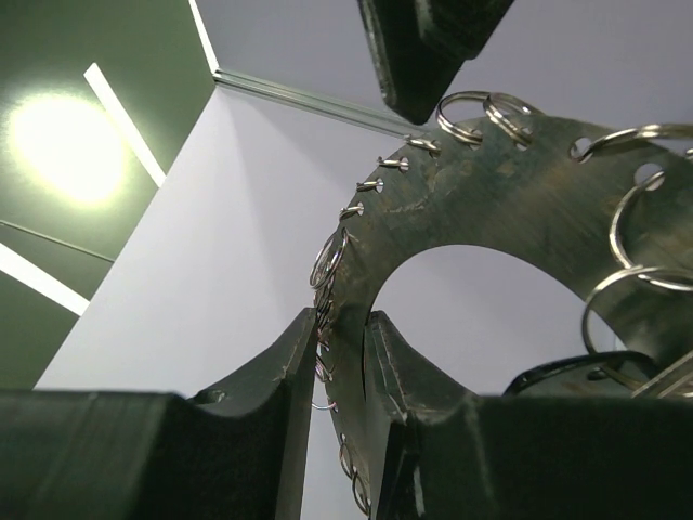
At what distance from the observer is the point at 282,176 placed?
34.40 inches

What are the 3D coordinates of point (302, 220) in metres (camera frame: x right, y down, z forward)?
(-0.092, -0.090, 0.835)

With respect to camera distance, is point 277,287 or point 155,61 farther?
point 155,61

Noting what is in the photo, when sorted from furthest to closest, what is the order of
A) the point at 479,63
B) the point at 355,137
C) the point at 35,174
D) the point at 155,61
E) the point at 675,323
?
the point at 155,61 → the point at 35,174 → the point at 355,137 → the point at 479,63 → the point at 675,323

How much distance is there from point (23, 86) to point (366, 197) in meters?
2.879

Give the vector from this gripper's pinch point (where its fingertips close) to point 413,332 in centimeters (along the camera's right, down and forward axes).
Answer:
(11.8, 10.0, 60.5)

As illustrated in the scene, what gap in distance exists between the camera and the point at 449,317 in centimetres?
76.7

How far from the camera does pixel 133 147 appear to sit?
2.368 m

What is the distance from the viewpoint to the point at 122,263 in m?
0.791

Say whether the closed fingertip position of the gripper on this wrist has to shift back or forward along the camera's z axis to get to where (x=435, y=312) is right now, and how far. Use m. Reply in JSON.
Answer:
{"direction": "forward", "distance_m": 0.621}

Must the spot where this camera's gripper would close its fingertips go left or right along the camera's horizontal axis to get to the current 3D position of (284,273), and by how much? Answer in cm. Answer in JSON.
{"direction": "left", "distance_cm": 11.8}

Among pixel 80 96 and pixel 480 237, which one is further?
pixel 80 96

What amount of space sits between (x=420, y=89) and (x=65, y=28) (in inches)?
119.76

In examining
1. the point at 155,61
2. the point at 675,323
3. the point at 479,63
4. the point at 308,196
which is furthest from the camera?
the point at 155,61

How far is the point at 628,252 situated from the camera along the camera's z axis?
96mm

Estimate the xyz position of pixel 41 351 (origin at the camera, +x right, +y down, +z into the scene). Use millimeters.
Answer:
(-1590, 443, 2148)

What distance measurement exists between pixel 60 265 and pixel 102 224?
0.308m

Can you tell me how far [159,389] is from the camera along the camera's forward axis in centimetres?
70.3

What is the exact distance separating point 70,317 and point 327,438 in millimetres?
2113

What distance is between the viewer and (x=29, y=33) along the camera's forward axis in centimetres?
232.2

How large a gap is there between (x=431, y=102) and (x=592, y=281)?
2.35 inches

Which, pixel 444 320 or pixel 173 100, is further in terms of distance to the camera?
pixel 173 100

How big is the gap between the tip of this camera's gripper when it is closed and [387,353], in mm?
52

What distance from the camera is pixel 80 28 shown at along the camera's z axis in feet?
7.688

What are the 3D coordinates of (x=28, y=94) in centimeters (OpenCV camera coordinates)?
(-169.8, -90.6, 220.1)

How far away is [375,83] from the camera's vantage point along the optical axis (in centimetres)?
85.1

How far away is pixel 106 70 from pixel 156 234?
2036 mm
